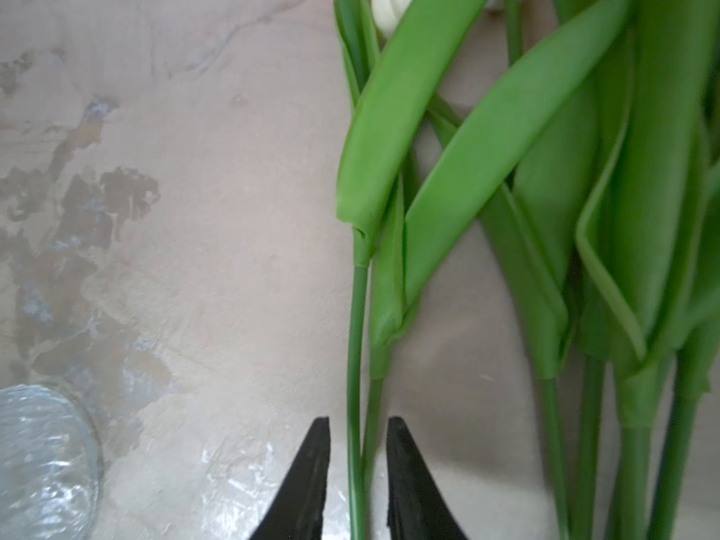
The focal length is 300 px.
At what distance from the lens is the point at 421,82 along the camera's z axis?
3.32 inches

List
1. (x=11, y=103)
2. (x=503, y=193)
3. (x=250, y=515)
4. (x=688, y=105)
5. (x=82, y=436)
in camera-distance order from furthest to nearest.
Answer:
(x=11, y=103) → (x=82, y=436) → (x=250, y=515) → (x=503, y=193) → (x=688, y=105)

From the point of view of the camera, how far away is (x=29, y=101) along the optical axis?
0.568ft

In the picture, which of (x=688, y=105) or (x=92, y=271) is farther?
(x=92, y=271)

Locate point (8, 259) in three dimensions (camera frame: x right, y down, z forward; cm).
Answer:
(-19.3, -0.5, 16.5)

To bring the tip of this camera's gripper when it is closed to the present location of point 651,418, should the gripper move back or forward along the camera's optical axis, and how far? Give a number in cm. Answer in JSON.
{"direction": "back", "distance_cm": 1.7}

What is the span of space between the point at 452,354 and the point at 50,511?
0.655 ft

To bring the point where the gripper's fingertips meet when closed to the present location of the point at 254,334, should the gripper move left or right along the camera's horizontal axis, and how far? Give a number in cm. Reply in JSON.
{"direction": "left", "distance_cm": 4.4}

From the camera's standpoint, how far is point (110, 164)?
0.156m

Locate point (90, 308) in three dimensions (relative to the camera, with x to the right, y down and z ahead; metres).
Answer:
(-0.134, 0.018, 0.151)

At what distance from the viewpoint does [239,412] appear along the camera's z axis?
0.424 ft

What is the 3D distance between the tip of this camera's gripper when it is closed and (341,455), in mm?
30

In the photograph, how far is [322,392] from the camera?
0.123 meters

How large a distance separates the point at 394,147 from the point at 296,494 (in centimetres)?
8.6

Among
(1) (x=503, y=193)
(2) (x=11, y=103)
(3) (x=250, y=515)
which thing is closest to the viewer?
(1) (x=503, y=193)

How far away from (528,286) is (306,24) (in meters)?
0.143

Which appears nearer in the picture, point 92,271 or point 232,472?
point 232,472

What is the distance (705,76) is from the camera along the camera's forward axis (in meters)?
0.064

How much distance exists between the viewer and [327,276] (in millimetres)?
126

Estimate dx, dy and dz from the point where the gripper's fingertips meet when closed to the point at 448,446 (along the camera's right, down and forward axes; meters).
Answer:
(0.034, 0.010, 0.016)

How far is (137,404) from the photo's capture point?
140 mm

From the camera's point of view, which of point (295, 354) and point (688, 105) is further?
point (295, 354)

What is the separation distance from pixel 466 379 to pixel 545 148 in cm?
7.7

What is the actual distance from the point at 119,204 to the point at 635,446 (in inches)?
8.63

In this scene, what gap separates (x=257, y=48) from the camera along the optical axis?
144 millimetres

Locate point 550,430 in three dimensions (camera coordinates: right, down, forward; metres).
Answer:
(0.064, 0.050, 0.103)

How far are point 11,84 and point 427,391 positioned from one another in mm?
281
